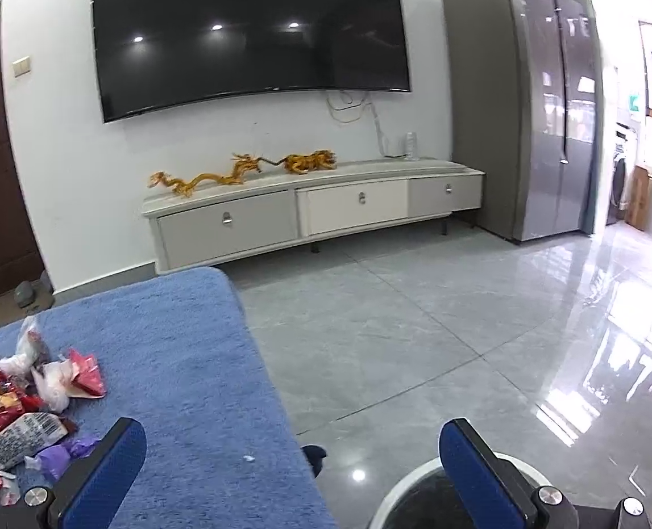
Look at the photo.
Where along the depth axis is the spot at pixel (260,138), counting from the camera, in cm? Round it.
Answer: 160 centimeters
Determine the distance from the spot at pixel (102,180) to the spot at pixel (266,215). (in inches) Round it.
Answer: 31 inches
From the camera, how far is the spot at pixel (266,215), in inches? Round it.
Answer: 58 inches
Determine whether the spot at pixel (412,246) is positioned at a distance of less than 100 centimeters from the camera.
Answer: nope
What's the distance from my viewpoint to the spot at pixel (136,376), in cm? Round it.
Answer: 30 centimeters
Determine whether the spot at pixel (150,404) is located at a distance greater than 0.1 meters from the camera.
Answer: yep
